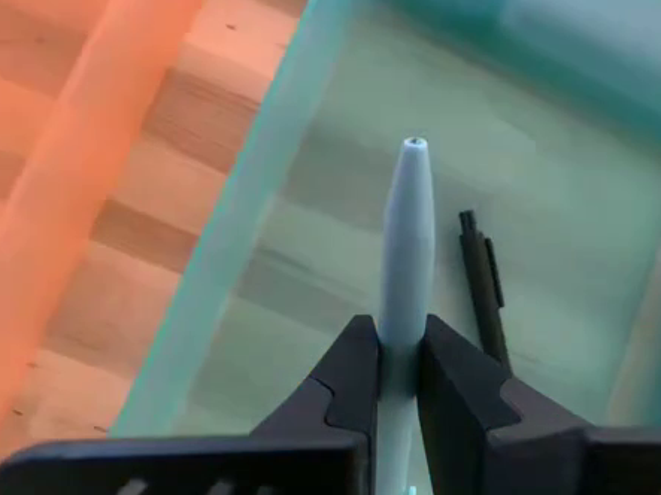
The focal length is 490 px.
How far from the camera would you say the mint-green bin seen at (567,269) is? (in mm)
Approx. 209 mm

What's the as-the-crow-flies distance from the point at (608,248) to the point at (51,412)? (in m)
Approx. 0.241 m

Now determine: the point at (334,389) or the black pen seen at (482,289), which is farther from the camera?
The black pen seen at (482,289)

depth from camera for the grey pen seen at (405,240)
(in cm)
Approx. 8.7 cm

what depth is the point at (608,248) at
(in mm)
Approx. 212 mm

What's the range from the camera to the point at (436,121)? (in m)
Approx. 0.207 m

